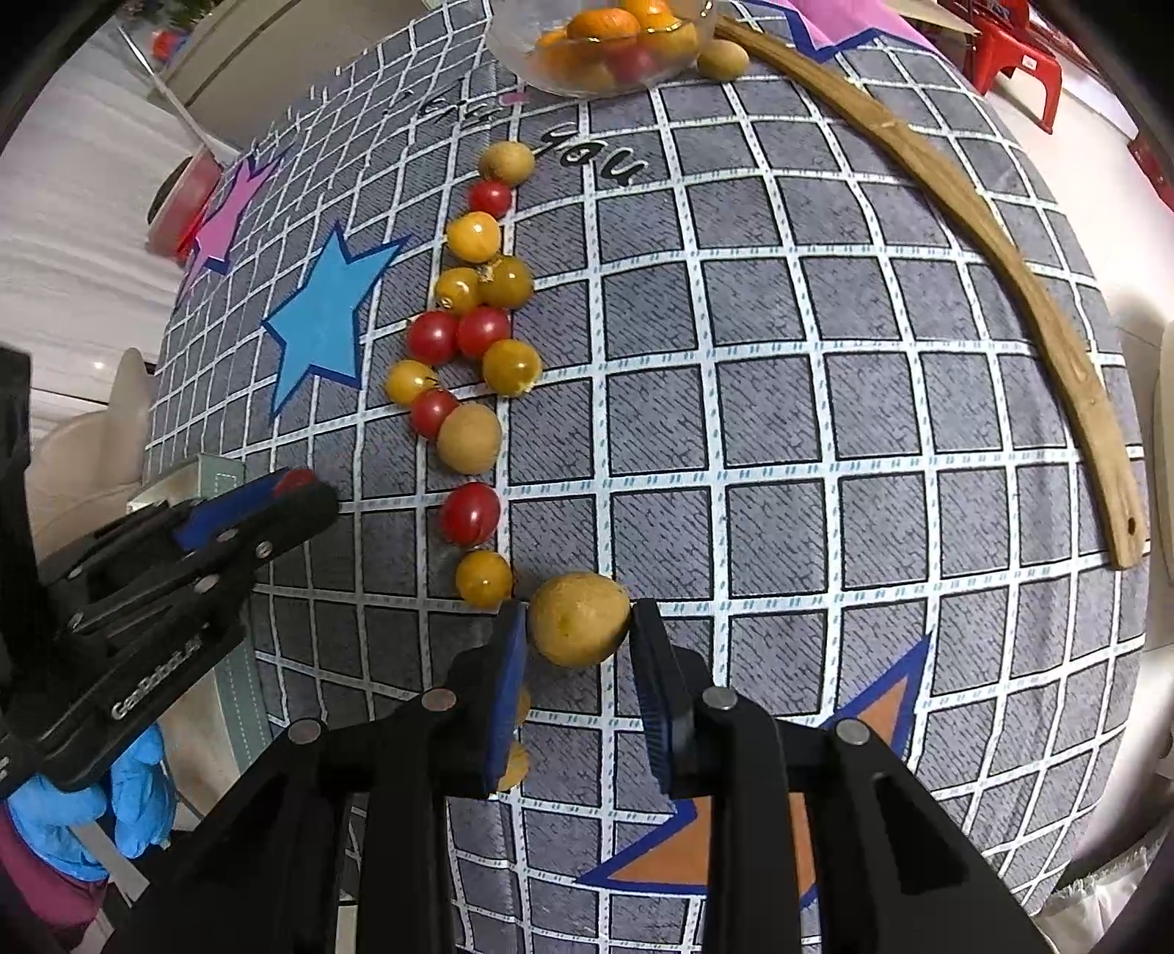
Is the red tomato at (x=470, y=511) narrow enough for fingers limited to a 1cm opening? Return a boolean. False
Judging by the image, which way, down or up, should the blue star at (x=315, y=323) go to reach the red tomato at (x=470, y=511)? down
